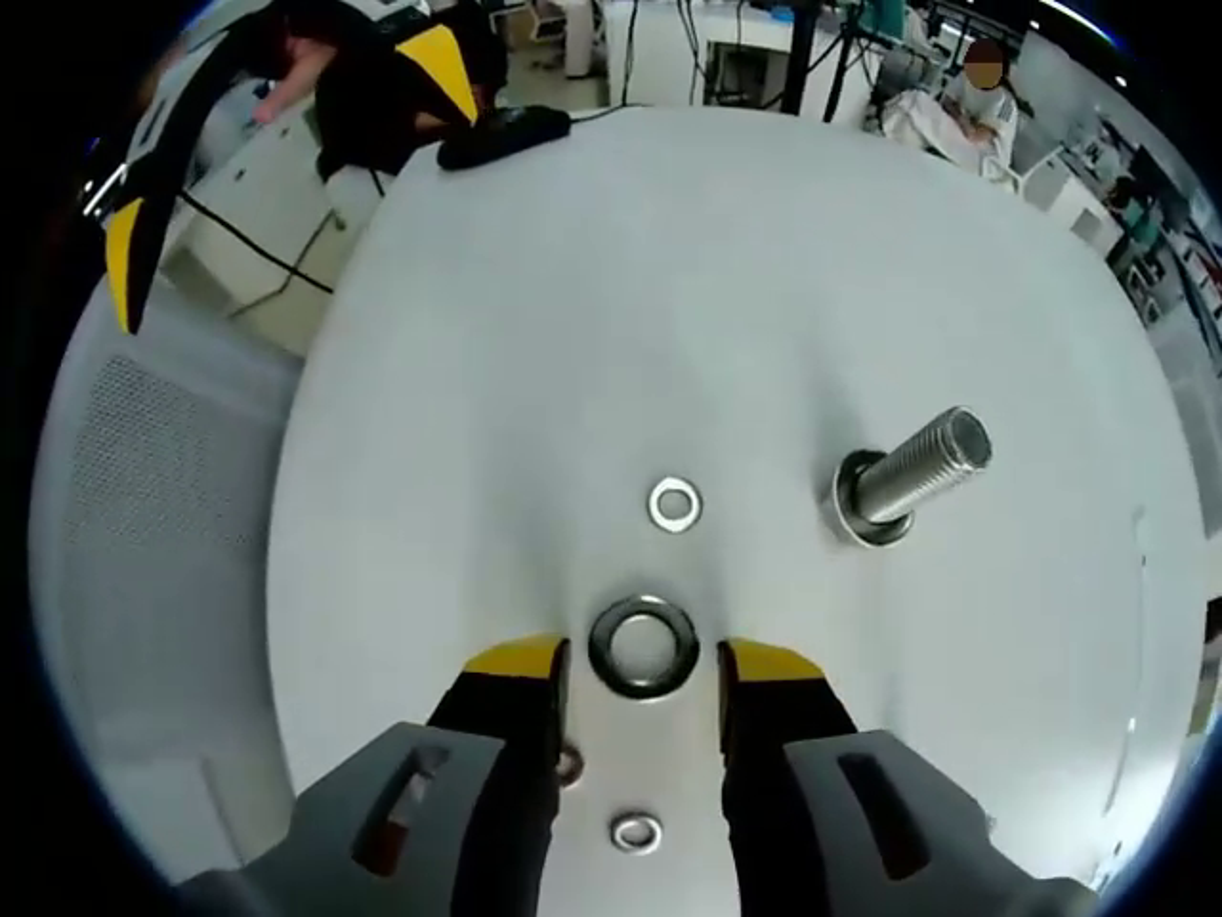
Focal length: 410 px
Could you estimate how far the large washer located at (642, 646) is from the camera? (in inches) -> 4.7 in
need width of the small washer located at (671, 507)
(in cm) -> 1.9 cm
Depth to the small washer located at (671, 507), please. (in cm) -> 13.6 cm
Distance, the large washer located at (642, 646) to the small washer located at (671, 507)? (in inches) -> 1.9 in
